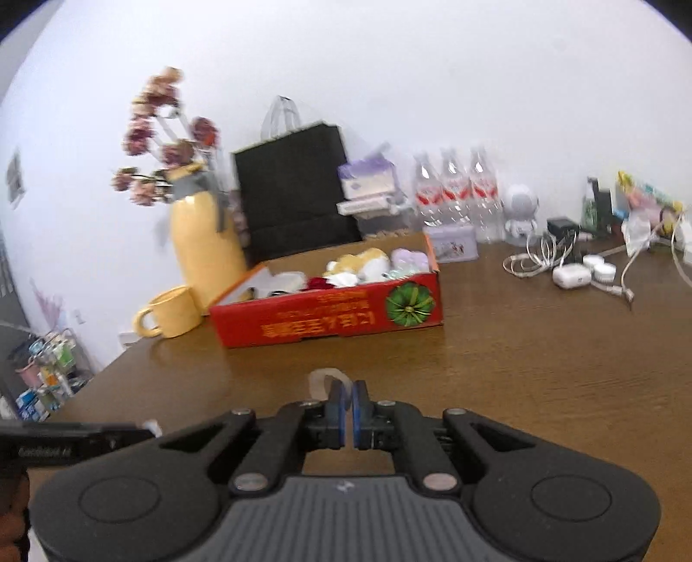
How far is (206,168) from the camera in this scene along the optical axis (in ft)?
1.833

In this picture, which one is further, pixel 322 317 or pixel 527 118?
pixel 527 118

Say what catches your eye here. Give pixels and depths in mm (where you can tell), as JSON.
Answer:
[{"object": "thin beige strip", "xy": [322, 381]}, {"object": "red cardboard box", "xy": [329, 320], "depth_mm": 405}]

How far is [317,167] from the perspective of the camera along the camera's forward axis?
60.4 cm

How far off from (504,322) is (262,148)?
0.586 meters

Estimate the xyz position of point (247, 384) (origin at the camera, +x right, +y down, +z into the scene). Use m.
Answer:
(-0.118, 0.087, 0.364)

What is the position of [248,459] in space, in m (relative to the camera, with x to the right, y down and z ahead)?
(-0.022, 0.032, 0.063)

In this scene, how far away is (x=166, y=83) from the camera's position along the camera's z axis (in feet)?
1.360

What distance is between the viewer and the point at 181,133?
72.9 centimetres

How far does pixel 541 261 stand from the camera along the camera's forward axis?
0.472 metres

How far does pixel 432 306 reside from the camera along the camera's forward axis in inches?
14.72

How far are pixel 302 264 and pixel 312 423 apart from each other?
1.773 feet

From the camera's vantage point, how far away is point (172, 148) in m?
0.551

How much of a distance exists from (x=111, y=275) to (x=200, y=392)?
107.9 centimetres

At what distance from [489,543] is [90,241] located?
152.5cm

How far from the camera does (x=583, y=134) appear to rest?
499mm

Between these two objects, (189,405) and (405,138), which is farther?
(405,138)

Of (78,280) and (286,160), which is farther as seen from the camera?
(78,280)
